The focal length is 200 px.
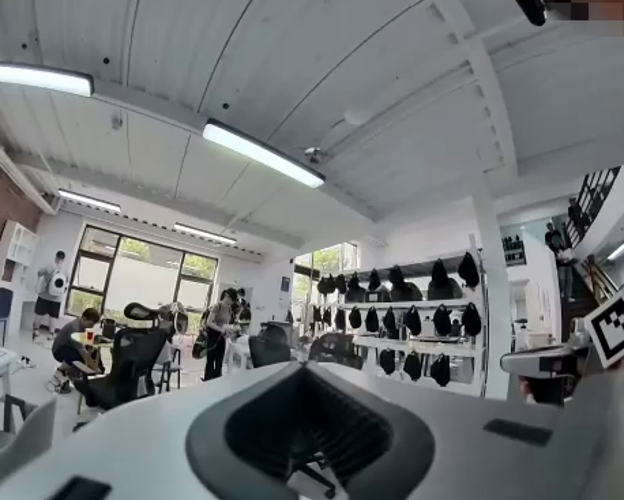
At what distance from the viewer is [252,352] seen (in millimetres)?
1653

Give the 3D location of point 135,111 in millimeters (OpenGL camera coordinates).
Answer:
(-1442, 1198, -1203)

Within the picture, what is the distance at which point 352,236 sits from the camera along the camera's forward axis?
354.6cm

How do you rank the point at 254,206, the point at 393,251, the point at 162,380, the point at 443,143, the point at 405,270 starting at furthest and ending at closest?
the point at 393,251 → the point at 254,206 → the point at 405,270 → the point at 443,143 → the point at 162,380

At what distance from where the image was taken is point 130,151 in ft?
6.22

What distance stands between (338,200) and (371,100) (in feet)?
4.18

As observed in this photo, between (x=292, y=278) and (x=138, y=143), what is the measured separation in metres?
4.27

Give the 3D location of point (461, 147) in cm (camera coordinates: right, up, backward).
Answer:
(149.8, 103.6, -173.5)

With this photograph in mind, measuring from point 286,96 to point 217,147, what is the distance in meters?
1.00

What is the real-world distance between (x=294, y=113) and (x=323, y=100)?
0.28 meters

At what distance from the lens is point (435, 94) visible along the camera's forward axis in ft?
4.26

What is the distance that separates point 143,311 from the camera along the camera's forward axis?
112.9 centimetres

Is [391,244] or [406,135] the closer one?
[406,135]

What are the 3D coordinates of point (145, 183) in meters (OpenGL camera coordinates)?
(-2.529, 1.067, -2.542)

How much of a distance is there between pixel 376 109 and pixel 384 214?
5.457 feet

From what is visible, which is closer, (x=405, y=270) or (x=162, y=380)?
(x=162, y=380)

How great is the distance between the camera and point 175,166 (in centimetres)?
225.8

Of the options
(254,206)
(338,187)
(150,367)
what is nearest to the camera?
(150,367)

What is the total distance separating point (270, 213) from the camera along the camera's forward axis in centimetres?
337.0

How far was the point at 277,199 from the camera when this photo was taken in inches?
117.12

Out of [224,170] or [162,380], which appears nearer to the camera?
[162,380]

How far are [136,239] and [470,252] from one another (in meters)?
5.26

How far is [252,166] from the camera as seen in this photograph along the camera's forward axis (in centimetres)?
231.3
